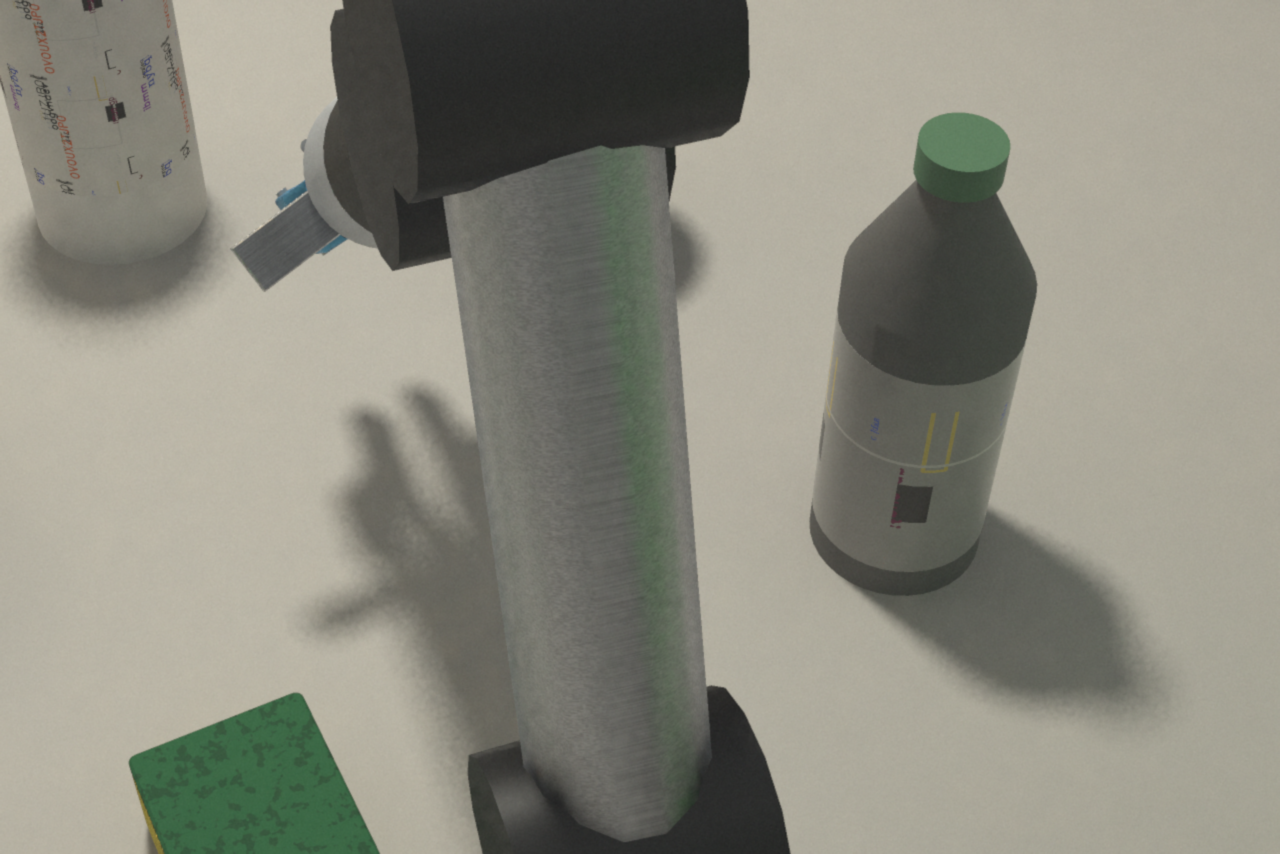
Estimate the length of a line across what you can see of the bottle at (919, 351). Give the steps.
Real size ≈ 6.5 cm
Edge pixels: (834, 332), (1017, 374)
Size in the image = √((1017 - 834)² + (374 - 332)²) = 188 px
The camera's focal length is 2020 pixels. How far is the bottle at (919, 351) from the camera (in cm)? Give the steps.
Depth = focal length · real size / size in the image = 2020 · 6.5 / 188 = 69.8 cm
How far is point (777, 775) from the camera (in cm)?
72.5
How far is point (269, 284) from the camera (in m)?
0.692
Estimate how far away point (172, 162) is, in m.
0.874
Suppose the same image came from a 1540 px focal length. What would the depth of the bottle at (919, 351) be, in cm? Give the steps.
Depth = focal length · real size / size in the image = 1540 · 6.5 / 188 = 53.2 cm
